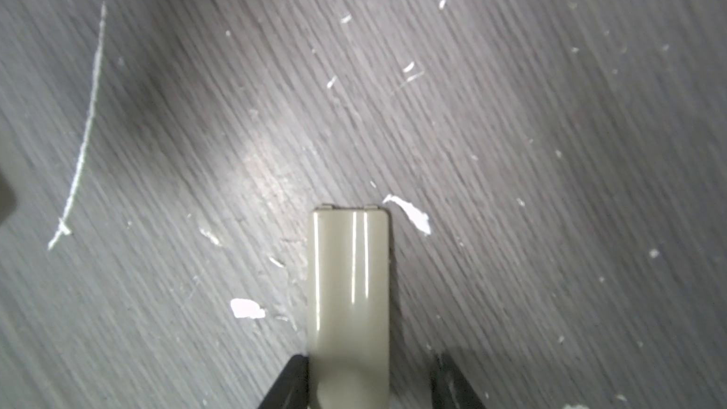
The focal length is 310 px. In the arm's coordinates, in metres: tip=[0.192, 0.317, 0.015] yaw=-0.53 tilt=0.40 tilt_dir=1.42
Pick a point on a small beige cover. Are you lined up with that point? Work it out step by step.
Small beige cover: pixel (349, 296)
Going straight down, the gripper lands at: (367, 371)
Error right in the image ≈ -0.004 m
Error up in the image ≈ 0.023 m
Image right, in the arm's axes = (cos(yaw), sin(yaw)) = (cos(-0.53), sin(-0.53)) = (0.863, -0.506)
Image up, in the arm's axes = (-sin(yaw), cos(yaw)) = (0.506, 0.863)
Move = error right × image right + error up × image up = -0.004 × (0.863, -0.506) + 0.023 × (0.506, 0.863) = (0.008, 0.022) m
Target = tip + move = (0.192, 0.317) + (0.008, 0.022) = (0.200, 0.339) m
Distance to move = √(0.008² + 0.022²) = 0.023 m
Lined up (within 0.02 m)? 0.023 ≥ 0.02, so no
